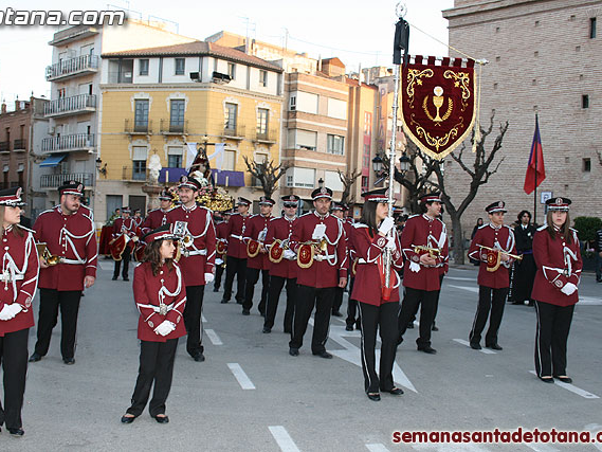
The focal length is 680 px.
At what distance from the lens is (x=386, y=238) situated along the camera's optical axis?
6.94m

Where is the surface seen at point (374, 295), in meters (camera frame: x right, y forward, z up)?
(0.74, 6.94, -0.71)

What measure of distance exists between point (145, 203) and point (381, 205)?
4445 centimetres

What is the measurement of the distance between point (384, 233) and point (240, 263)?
7694 mm

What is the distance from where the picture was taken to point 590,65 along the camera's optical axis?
34.6m

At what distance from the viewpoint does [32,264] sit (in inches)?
223

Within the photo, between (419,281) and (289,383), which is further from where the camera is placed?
(419,281)

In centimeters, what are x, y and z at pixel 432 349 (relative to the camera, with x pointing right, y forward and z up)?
(178, 923, -168)

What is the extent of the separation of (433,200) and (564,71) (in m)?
29.7

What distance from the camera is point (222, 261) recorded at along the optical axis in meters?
15.7

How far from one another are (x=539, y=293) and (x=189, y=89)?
44.8 m

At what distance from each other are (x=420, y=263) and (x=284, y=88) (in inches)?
1840

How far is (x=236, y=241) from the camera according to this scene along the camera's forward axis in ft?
46.4

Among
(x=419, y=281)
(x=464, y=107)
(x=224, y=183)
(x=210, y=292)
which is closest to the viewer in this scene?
(x=419, y=281)

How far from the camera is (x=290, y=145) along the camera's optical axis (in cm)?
5404

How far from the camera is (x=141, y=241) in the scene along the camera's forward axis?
6491mm

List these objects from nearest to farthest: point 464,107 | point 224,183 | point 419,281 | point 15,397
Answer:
point 15,397, point 419,281, point 464,107, point 224,183

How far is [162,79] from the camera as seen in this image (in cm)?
5064

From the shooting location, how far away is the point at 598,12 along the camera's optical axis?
34333 mm

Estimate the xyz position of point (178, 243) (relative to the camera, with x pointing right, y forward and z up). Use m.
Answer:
(-1.27, 7.09, -0.19)

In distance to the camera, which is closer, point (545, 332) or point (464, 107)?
point (545, 332)

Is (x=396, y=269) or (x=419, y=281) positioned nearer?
(x=396, y=269)

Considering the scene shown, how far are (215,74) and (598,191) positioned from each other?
27.6 metres
